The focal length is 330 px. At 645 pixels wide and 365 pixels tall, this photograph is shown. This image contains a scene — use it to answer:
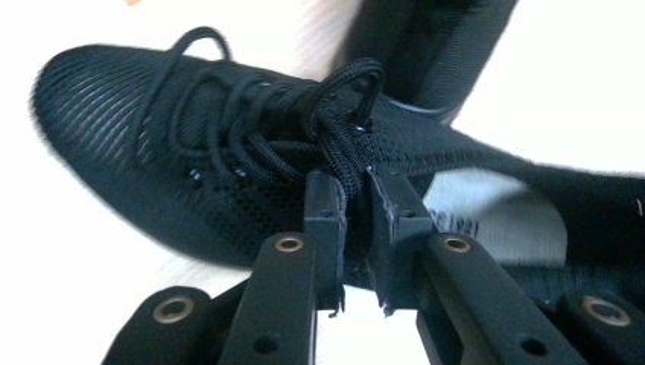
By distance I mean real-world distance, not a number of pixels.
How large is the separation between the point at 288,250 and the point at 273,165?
5.1 centimetres

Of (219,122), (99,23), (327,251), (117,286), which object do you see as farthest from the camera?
(99,23)

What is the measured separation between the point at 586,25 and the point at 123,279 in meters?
0.350

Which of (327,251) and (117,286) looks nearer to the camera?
(327,251)

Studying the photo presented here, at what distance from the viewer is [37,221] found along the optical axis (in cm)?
18.6

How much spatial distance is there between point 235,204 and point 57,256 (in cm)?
13.3

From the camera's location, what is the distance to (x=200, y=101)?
0.132 m

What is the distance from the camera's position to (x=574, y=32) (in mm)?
236

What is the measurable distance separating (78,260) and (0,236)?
0.045 meters

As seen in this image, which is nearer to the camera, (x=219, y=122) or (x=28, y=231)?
(x=219, y=122)

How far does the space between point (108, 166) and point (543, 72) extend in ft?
0.878

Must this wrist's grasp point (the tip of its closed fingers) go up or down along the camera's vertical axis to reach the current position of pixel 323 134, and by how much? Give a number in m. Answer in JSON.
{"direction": "up", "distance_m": 0.024}

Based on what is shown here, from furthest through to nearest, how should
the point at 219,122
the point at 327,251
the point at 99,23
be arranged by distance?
the point at 99,23
the point at 219,122
the point at 327,251

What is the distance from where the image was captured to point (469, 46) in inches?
5.58

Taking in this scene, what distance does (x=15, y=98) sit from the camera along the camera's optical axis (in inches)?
7.82

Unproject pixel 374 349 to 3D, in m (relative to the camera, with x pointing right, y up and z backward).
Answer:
(0.029, -0.093, -0.184)

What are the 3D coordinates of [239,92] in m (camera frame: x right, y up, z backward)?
(-0.033, 0.036, -0.130)

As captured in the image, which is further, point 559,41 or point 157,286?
point 559,41

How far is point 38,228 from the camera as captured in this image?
18.5cm

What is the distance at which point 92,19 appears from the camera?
0.695 feet

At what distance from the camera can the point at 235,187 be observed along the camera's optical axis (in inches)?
4.84

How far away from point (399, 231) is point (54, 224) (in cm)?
20.2

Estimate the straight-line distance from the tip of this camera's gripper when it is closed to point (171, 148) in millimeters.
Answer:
72

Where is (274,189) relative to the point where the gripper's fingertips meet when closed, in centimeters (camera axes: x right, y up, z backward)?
(-2.7, 0.5, -0.8)

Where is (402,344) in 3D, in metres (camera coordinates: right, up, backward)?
(0.045, -0.091, -0.186)

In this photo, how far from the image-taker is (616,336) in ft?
0.164

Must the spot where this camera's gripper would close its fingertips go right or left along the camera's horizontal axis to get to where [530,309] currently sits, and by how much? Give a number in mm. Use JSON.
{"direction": "right", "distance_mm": 24}
